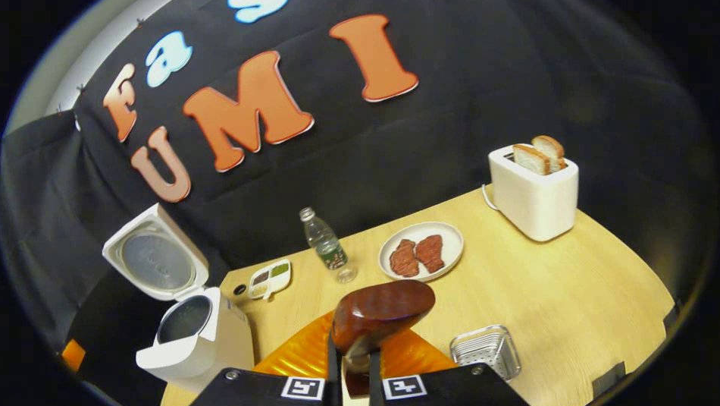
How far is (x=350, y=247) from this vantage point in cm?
69.5

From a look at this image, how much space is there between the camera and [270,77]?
558 millimetres

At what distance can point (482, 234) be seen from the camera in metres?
0.498

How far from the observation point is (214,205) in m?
0.743

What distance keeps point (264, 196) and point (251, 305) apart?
1.248 feet

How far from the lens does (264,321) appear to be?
20.01 inches

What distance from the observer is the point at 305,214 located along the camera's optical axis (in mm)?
487

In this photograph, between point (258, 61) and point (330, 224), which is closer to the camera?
point (258, 61)

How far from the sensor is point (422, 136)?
2.113 feet

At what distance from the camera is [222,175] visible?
69.2cm

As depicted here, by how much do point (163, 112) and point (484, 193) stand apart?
3.519 feet

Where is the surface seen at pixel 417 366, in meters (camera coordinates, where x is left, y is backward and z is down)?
(-0.025, -0.079, 0.077)

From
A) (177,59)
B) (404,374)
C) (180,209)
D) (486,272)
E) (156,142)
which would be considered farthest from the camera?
(180,209)

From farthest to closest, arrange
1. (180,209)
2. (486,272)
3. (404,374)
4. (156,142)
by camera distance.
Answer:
(180,209)
(156,142)
(486,272)
(404,374)

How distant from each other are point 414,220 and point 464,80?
1.584ft

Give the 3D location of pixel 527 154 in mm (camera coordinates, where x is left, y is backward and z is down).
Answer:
(-313, -368, -102)

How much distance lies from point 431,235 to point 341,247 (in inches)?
8.39

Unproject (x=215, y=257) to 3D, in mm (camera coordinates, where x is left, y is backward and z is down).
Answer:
(576, -832, 248)

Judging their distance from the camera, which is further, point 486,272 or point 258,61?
point 258,61

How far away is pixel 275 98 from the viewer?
1.926 ft

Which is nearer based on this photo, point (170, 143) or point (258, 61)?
point (258, 61)

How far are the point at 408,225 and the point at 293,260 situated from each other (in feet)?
1.269

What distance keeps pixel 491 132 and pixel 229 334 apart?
87.4cm
